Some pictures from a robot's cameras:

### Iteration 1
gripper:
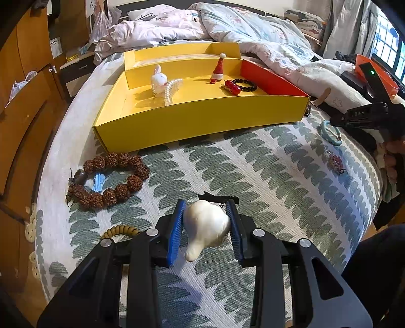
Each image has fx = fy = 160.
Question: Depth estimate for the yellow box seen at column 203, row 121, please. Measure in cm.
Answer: 19.5


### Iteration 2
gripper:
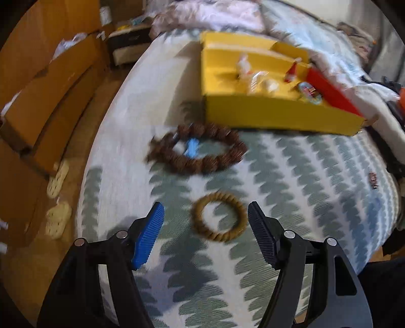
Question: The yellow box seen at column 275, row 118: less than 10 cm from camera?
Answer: No

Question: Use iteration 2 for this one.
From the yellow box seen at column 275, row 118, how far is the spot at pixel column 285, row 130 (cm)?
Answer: 4.9

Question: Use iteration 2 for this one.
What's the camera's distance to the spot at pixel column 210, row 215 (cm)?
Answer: 15.9

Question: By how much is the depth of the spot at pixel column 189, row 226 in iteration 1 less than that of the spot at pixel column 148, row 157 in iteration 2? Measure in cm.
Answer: 9.6

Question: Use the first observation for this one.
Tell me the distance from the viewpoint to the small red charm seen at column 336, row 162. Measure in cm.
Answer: 20.6

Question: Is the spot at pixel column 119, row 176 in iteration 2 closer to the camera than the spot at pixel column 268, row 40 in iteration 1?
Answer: Yes

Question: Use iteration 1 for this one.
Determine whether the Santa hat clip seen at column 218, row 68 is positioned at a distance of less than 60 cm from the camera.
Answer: Yes

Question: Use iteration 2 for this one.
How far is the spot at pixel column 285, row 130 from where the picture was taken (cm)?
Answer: 23.6

